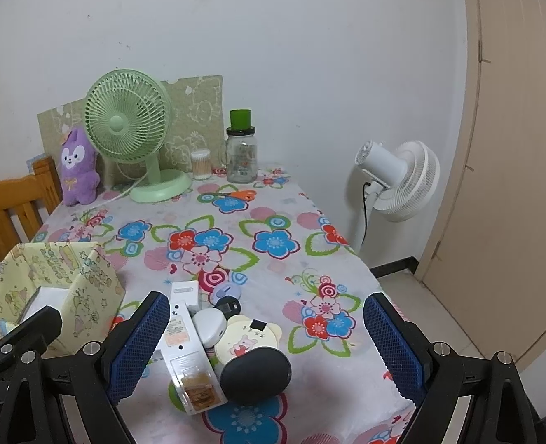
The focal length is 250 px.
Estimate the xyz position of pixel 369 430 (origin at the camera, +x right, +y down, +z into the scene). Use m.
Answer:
(0.098, 0.206, 0.175)

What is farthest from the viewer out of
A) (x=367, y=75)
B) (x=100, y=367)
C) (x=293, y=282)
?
(x=367, y=75)

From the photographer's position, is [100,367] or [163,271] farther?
[163,271]

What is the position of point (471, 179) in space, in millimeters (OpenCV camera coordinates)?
(908, -194, 889)

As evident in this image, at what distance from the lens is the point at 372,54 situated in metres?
0.670

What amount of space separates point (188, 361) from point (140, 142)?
16.97 inches

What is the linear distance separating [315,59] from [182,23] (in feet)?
1.324

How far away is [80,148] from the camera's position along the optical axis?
522 mm

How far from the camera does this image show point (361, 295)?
33.7cm

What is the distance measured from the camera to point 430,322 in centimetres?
106.4

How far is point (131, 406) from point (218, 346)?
0.419 feet

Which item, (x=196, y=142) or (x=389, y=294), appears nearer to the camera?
(x=196, y=142)

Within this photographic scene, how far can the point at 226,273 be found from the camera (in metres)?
0.371

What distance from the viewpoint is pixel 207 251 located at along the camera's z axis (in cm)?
41.5

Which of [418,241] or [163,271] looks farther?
[418,241]

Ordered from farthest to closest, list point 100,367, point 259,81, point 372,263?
1. point 372,263
2. point 259,81
3. point 100,367

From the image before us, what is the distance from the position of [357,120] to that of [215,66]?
49.7 centimetres

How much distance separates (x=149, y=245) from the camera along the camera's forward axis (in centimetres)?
42.4

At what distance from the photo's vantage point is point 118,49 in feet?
1.554

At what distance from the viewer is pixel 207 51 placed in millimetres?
562

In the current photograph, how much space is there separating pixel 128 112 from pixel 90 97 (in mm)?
113

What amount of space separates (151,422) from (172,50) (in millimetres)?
771

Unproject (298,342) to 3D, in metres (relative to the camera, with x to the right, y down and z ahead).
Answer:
(0.031, 0.141, 0.273)
